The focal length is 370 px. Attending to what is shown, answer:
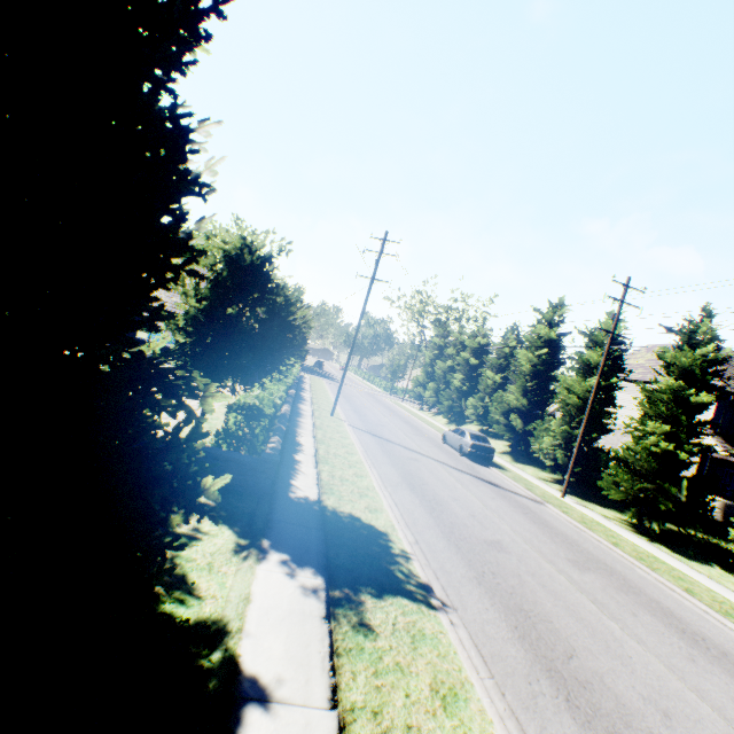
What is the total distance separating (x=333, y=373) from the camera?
79875mm

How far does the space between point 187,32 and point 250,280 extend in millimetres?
5443

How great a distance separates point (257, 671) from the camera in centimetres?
416

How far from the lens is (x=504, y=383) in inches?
1297

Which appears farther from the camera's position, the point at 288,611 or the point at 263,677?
the point at 288,611

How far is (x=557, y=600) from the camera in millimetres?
8141

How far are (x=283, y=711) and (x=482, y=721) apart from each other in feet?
7.88

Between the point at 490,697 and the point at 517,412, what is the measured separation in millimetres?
24773

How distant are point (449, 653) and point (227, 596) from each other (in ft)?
10.9

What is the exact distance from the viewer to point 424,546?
888 centimetres

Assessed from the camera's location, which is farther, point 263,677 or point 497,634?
point 497,634

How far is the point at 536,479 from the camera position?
22125mm

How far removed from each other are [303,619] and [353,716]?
4.67ft

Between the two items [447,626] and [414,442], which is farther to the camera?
[414,442]

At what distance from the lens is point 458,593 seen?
7.24 metres

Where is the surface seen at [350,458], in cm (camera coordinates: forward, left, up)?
(1441, 65, -358)

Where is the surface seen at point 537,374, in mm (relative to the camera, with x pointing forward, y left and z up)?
(27172, -12609, -552)

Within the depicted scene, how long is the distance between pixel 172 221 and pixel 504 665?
7.51 metres

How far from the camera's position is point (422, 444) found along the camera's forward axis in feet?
76.1

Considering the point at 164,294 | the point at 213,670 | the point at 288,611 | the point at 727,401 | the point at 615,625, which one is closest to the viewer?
the point at 213,670

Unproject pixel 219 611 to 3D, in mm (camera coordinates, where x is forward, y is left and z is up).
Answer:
(4984, 2002, -3326)

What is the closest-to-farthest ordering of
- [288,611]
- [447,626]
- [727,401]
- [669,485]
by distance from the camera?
[288,611], [447,626], [669,485], [727,401]

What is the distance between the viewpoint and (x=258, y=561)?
20.2ft
